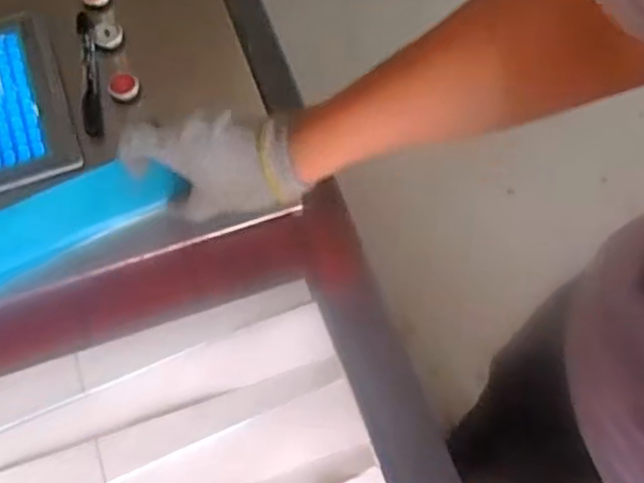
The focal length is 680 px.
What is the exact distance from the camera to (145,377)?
55.2cm

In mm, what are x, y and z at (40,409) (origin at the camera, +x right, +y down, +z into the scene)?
(-228, 136, 543)

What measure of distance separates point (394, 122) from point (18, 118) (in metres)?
0.398

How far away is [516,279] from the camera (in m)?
0.704

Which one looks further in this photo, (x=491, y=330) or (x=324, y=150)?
(x=491, y=330)

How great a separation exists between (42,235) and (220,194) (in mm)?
169

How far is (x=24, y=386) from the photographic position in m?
0.549

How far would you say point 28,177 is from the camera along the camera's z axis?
0.624 meters

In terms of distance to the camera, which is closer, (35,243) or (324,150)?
(324,150)

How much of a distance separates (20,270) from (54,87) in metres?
0.213

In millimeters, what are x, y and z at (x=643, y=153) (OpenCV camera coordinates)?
(306, -84, 661)

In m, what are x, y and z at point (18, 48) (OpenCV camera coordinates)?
(-0.304, -0.194, 0.685)

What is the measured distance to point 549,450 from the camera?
693mm

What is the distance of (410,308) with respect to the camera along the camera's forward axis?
2.313 feet

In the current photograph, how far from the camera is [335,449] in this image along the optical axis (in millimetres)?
527

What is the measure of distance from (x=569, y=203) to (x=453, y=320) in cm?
16.5

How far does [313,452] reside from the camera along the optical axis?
1.726 ft

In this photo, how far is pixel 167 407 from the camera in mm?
546

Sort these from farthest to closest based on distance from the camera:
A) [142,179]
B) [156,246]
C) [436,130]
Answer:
[156,246] → [142,179] → [436,130]

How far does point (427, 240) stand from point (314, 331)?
0.202m

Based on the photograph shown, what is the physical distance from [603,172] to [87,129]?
50.2cm

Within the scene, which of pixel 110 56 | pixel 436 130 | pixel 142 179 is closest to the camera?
pixel 436 130

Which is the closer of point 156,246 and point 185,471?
point 185,471
